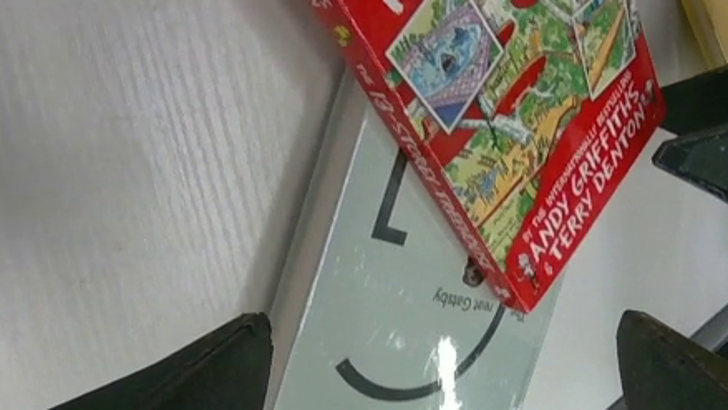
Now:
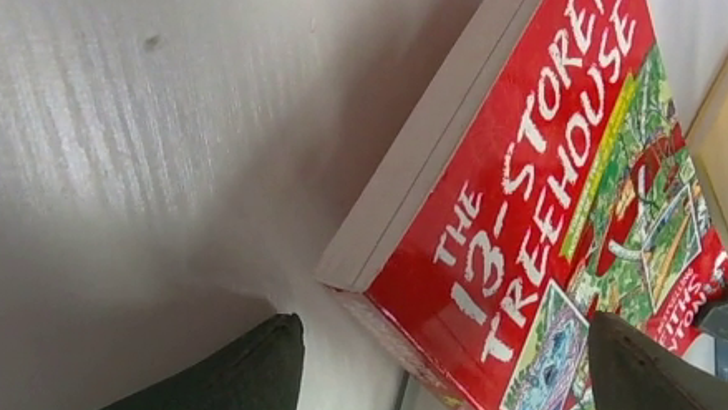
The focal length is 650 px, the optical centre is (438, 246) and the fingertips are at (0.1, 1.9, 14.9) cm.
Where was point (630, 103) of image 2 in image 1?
out of view
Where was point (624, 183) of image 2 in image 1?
out of view
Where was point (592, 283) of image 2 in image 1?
[506, 7]
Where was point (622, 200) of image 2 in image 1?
out of view
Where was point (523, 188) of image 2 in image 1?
out of view
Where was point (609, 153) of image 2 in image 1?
out of view
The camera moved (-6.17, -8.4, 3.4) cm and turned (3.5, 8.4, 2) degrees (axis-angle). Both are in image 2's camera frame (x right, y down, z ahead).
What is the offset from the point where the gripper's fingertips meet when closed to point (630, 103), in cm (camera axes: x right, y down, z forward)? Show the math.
Match in image 1: out of view, so can't triangulate
Depth ≈ 19.9 cm
Right of the camera = (x - centre x) × depth / focal length = (630 - 438) × 19.9 / 650 = 5.9 cm
Down from the camera = (y - centre y) × depth / focal length = (103 - 246) × 19.9 / 650 = -4.4 cm
Offset = (right, down, depth) - fingertips = (5.9, -4.4, 19.9) - (0.1, 1.9, 14.9) = (5.8, -6.3, 5.0) cm
Between the fingers? no
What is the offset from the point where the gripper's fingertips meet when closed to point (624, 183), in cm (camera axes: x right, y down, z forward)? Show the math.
Match in image 1: out of view, so can't triangulate
Depth ≈ 20.4 cm
Right of the camera = (x - centre x) × depth / focal length = (624 - 438) × 20.4 / 650 = 5.8 cm
Down from the camera = (y - centre y) × depth / focal length = (183 - 246) × 20.4 / 650 = -2.0 cm
Offset = (right, down, depth) - fingertips = (5.8, -2.0, 20.4) - (0.1, 1.9, 14.9) = (5.7, -3.9, 5.5) cm
Between the fingers? no
